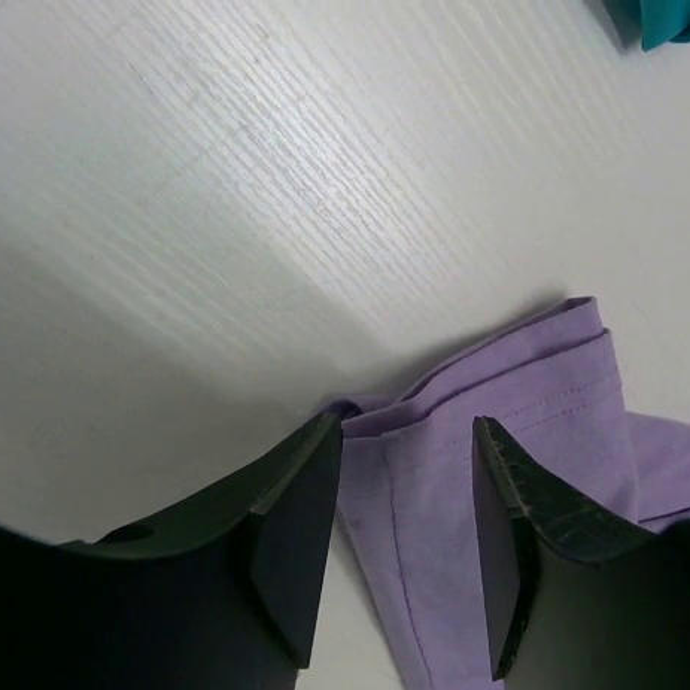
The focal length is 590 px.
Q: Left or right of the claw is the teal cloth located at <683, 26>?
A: Right
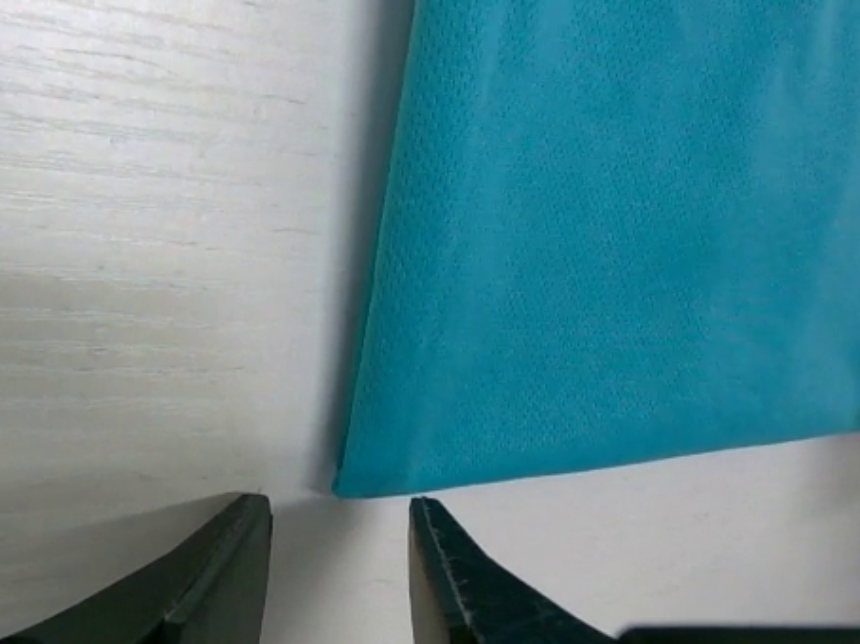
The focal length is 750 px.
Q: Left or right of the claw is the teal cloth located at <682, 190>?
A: Right
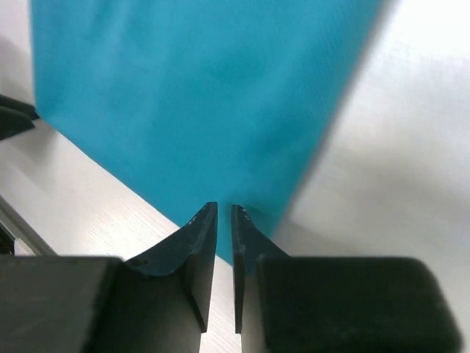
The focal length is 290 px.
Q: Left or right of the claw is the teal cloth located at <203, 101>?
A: Left
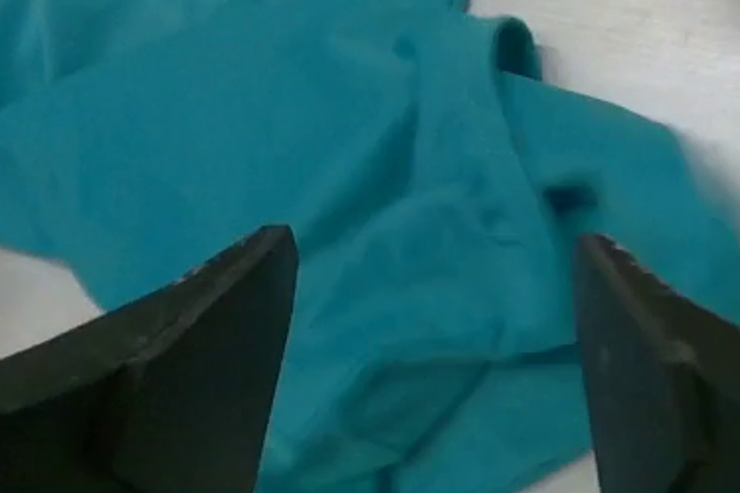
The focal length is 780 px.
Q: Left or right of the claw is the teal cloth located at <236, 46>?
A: Left
